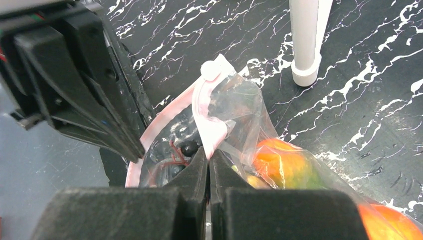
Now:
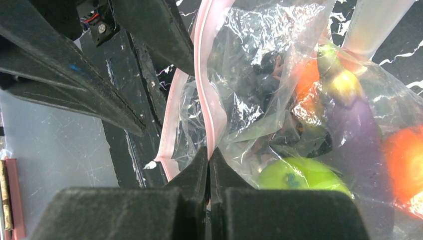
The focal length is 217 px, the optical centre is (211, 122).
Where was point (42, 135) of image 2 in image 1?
[35, 185]
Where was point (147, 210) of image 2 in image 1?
on the gripper
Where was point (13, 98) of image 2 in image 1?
[6, 156]
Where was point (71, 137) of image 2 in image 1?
[68, 180]
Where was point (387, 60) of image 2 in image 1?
[331, 66]
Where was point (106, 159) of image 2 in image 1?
hidden
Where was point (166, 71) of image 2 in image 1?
[162, 103]
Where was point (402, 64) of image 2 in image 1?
[341, 67]
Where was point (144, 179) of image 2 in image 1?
hidden
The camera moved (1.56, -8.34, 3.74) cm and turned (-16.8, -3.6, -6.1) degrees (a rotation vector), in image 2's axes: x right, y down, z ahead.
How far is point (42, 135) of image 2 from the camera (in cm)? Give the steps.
In image 1: (35, 185)
Lens distortion: small
With the camera's turn undone = (35, 185) rotated by (16.8, 3.6, 6.1) degrees = (59, 102)
Disparity in y = 102 - 135 = -33 px
Pixels from centre = 102 - 122 = -20 px
Depth = (focal length * move down - pixels from centre * move ahead) / disparity = (217 * (-8.34) - (-20) * 3.74) / (-33) = (-1809.78 - (-74.8)) / (-33) = -1734.98 / (-33) = 52.6 cm
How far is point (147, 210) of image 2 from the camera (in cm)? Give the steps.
In image 1: it moves with the camera, so can't triangulate
Estimated depth: about 3.2 cm
